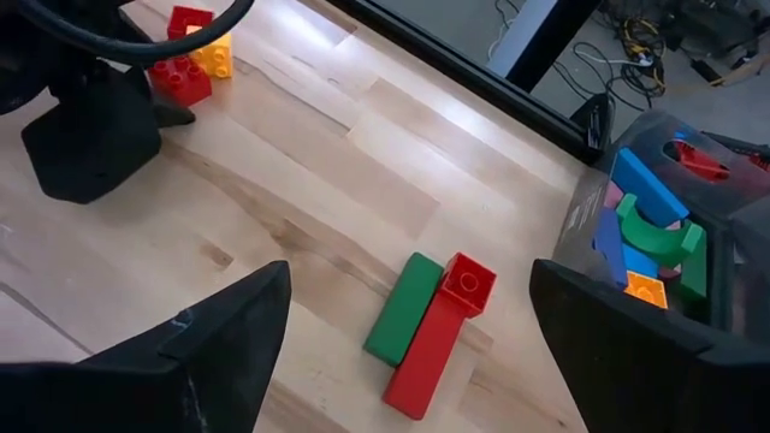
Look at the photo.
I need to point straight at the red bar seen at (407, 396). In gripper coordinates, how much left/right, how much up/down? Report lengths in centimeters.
right 0.3 cm; down 12.6 cm
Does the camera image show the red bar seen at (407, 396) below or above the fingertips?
below
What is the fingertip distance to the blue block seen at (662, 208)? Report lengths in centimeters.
31.3 cm
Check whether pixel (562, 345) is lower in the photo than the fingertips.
yes
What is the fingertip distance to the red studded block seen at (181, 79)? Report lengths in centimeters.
27.1 cm
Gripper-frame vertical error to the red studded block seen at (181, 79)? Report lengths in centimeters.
up 4.7 cm
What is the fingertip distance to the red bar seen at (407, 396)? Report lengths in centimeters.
15.0 cm
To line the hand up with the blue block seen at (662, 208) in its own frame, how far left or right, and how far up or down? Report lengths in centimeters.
right 22.4 cm; down 5.6 cm
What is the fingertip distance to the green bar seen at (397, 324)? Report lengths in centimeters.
14.9 cm
